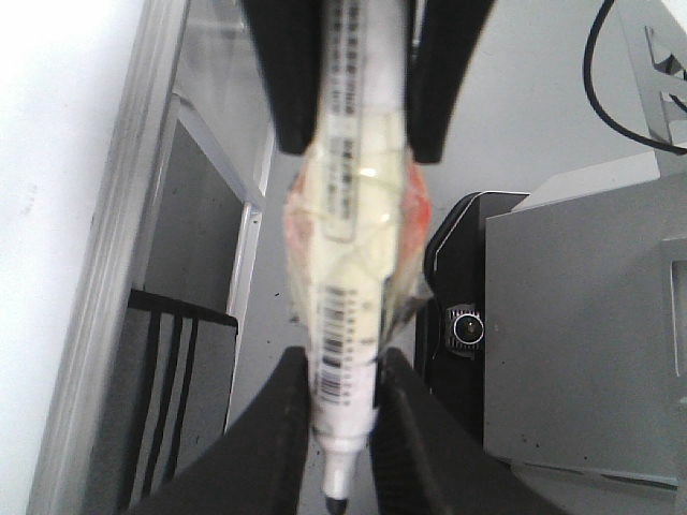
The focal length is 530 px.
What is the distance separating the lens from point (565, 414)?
1.985ft

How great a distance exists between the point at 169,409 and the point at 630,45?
0.444 m

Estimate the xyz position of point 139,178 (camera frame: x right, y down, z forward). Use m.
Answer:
(-0.089, -0.025, 0.231)

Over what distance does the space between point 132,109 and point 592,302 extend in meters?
0.530

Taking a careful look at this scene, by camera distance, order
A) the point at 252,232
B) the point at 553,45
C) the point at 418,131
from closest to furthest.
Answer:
1. the point at 418,131
2. the point at 252,232
3. the point at 553,45

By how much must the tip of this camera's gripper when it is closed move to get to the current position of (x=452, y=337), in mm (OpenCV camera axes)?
(172, 128, 725)

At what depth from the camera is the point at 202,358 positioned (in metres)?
0.465

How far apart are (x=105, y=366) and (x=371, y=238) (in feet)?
0.564

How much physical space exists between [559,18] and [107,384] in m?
1.240

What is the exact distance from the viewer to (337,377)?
0.321 feet

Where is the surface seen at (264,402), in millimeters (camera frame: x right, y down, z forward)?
(-13, 27, 87)

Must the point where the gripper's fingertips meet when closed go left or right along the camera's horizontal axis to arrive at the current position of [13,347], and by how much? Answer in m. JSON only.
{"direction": "left", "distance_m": 0.121}

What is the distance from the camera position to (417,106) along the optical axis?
8.1 centimetres

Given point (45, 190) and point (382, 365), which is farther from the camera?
point (45, 190)

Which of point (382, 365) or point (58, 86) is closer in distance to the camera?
point (382, 365)

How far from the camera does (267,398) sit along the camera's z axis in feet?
0.290

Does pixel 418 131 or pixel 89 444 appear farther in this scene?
pixel 89 444

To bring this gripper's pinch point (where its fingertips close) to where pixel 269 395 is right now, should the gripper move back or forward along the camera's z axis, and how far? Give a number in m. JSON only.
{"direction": "back", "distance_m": 0.027}

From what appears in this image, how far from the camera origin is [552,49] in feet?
3.815

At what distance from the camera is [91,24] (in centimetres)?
22.5

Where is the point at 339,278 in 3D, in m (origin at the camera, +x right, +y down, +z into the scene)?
(-0.001, 0.007, 0.091)

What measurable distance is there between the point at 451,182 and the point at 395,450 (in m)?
1.053

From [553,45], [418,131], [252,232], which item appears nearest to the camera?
[418,131]

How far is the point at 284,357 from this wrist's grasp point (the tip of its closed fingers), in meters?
0.019

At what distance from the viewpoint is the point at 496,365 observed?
0.775m

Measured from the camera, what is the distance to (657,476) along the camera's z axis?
472mm

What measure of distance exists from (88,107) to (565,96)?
1112mm
